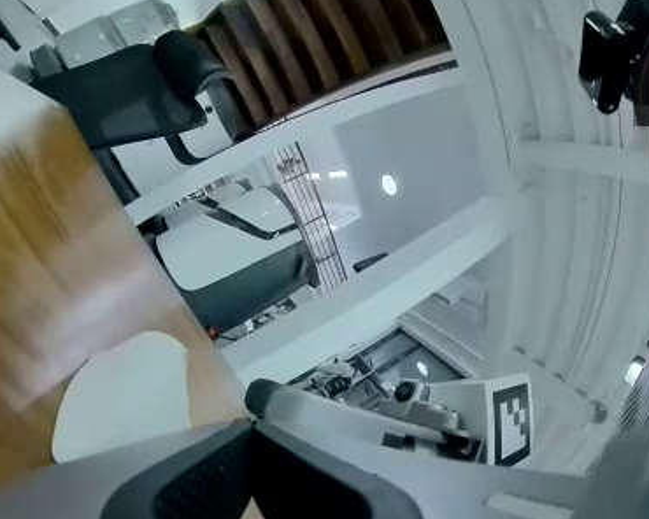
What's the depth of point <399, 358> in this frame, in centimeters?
About 692.5 centimeters
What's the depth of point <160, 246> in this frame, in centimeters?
About 124.4 centimeters
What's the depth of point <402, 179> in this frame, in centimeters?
About 586.4 centimeters
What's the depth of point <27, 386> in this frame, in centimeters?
About 7.1 centimeters
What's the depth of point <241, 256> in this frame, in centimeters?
About 137.5 centimeters
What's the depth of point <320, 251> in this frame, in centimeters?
About 731.1 centimeters
